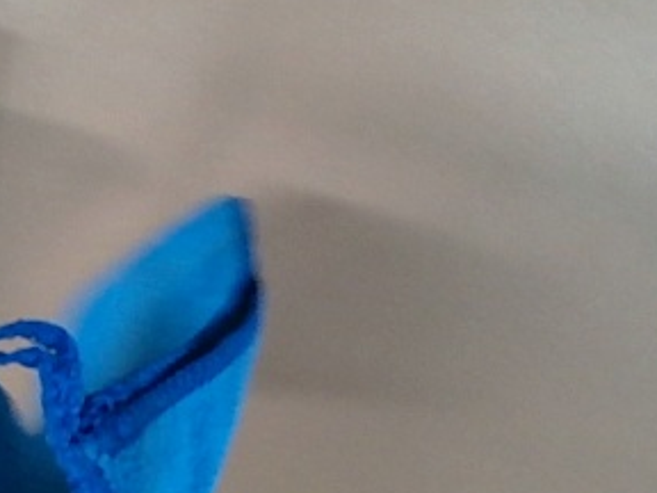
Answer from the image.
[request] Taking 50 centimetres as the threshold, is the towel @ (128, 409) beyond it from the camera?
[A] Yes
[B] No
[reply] [B] No
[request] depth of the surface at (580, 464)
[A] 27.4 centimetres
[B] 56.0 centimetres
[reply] [B] 56.0 centimetres
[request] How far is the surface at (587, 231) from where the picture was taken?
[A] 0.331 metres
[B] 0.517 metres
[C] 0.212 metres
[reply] [B] 0.517 metres
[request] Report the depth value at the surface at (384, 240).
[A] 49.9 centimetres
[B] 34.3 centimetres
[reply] [A] 49.9 centimetres
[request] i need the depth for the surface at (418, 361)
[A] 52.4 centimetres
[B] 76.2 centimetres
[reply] [A] 52.4 centimetres
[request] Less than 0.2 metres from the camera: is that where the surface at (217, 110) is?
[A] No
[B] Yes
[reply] [A] No
